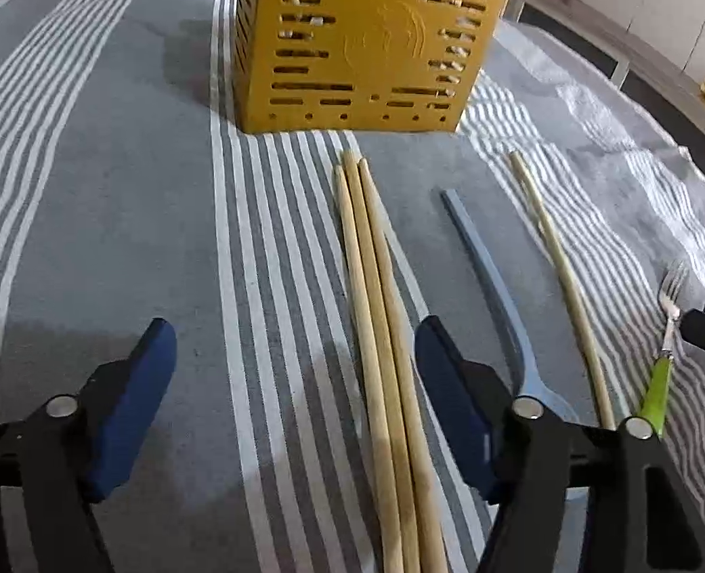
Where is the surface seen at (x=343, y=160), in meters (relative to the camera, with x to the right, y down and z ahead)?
(-0.005, -0.071, 0.230)

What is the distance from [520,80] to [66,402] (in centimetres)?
46.0

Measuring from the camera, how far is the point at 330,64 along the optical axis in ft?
0.69

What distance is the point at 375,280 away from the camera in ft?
0.60

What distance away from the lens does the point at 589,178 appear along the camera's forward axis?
28.8 cm

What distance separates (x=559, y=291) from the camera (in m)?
0.21

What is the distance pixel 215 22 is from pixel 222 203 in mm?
241

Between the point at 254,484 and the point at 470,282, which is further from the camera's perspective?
the point at 470,282

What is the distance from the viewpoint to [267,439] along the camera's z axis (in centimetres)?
13.4

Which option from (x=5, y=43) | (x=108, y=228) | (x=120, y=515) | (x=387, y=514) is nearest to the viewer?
(x=120, y=515)

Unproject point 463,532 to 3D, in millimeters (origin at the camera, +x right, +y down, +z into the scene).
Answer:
(42, 89, 128)

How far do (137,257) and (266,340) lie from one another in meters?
0.07

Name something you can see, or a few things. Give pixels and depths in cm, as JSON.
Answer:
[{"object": "table", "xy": [57, 195], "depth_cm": 16.4}, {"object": "blue spoon", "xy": [497, 283], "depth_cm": 19.7}, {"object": "yellow holder", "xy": [361, 26], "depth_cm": 19.4}, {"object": "single chopstick", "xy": [574, 303], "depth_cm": 20.2}]

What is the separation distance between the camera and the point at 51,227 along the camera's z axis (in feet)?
0.50

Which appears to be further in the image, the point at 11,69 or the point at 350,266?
the point at 11,69

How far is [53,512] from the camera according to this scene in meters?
0.04

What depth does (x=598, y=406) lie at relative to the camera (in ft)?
0.56

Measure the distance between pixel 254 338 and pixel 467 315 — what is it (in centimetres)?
9.4
